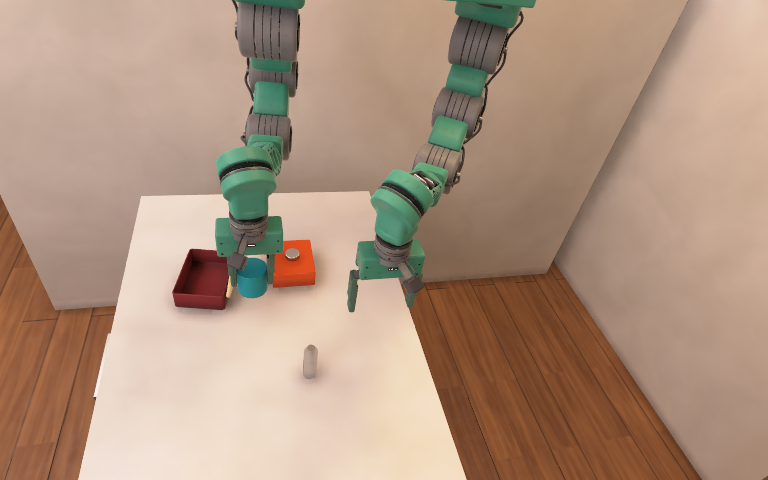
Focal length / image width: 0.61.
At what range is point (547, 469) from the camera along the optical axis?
6.159 feet

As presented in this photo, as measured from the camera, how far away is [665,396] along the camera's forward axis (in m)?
2.092

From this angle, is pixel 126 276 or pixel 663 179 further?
pixel 663 179

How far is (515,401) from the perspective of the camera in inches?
82.08

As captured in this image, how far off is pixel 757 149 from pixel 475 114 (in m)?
1.214

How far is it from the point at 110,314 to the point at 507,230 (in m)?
1.892

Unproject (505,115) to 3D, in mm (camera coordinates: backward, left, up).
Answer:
(-1944, -492, 504)

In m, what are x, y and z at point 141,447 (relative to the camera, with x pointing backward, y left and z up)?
(-0.914, 0.462, -0.395)

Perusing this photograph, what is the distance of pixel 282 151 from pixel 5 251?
6.692 feet

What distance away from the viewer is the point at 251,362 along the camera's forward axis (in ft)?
3.552

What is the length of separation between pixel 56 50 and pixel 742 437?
104.30 inches

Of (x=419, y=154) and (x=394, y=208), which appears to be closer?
(x=394, y=208)

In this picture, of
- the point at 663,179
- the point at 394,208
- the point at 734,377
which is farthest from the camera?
the point at 663,179

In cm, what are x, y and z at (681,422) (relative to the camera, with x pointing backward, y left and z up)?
(-201.9, -125.1, -76.7)

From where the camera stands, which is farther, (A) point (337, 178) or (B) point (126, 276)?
(A) point (337, 178)

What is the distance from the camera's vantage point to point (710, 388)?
1881mm

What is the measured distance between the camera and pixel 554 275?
8.974 feet

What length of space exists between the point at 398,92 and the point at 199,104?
27.51 inches

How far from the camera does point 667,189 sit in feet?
6.663

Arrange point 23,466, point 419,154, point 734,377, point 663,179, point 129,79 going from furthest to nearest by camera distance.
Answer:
point 663,179 → point 734,377 → point 23,466 → point 129,79 → point 419,154

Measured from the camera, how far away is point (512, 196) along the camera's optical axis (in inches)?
89.04

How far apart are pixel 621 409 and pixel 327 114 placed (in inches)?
70.41

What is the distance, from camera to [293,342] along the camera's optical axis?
3.735 ft
